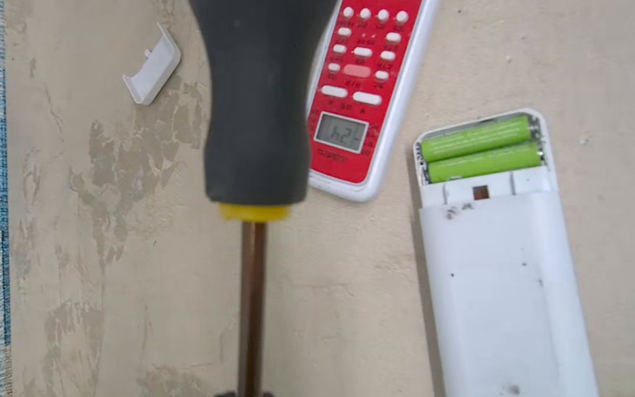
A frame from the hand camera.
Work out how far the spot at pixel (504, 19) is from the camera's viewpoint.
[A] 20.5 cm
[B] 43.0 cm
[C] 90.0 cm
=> [A]
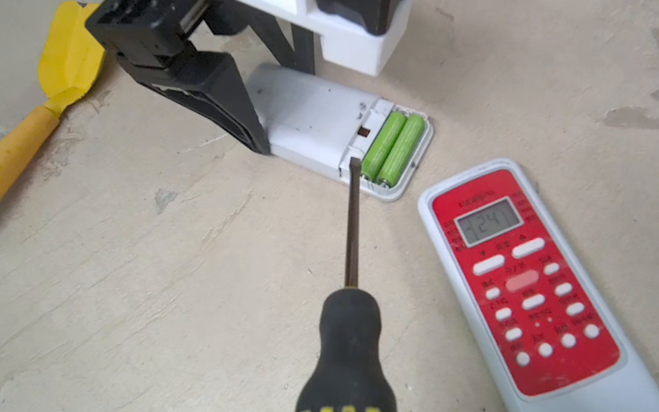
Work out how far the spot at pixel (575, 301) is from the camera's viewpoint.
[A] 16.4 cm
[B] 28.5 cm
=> [A]
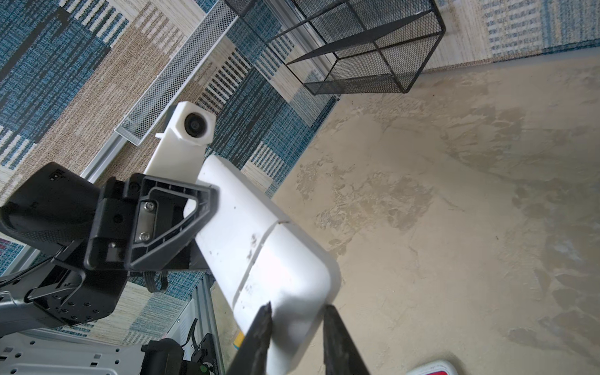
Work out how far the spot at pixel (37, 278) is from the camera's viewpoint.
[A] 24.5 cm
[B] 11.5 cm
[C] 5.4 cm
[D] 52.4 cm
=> [A]
